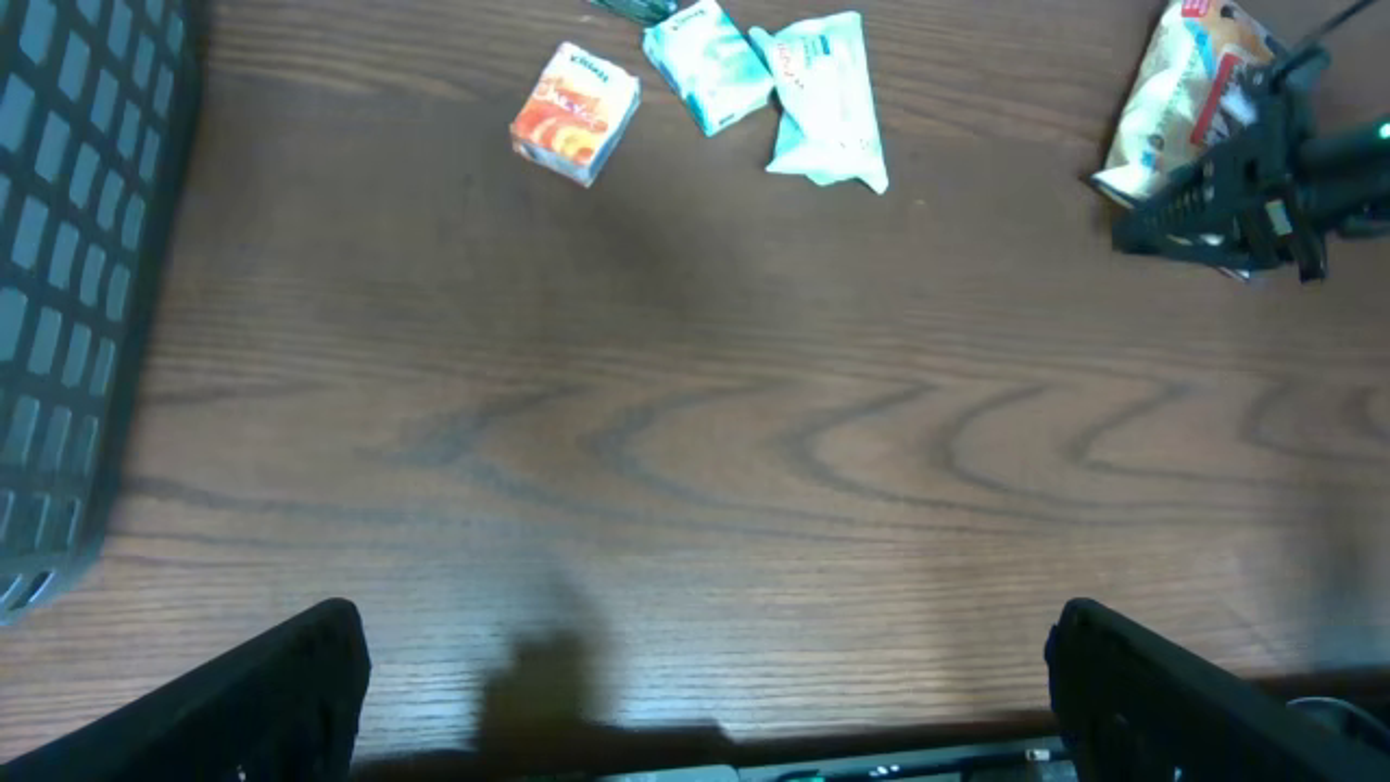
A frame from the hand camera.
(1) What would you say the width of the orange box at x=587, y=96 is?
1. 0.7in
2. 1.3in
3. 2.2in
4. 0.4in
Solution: 3. 2.2in
